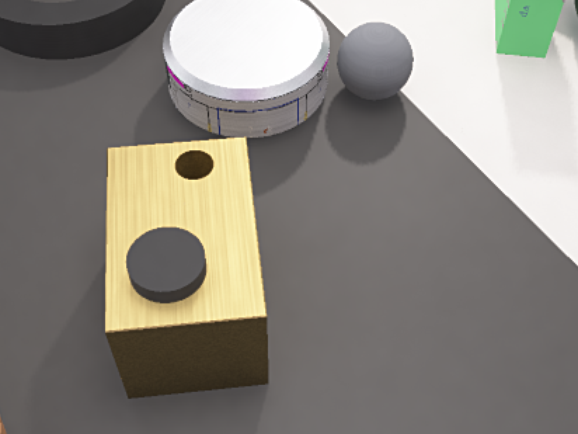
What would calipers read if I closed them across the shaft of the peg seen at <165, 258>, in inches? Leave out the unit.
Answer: 1
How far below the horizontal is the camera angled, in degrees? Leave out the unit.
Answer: 53
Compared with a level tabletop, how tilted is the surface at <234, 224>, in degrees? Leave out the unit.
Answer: 0
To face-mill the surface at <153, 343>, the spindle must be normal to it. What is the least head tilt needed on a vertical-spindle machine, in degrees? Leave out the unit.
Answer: 90
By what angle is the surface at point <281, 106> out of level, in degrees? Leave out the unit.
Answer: 90
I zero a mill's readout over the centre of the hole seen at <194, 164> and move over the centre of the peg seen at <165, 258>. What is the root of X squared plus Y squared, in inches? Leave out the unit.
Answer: 2
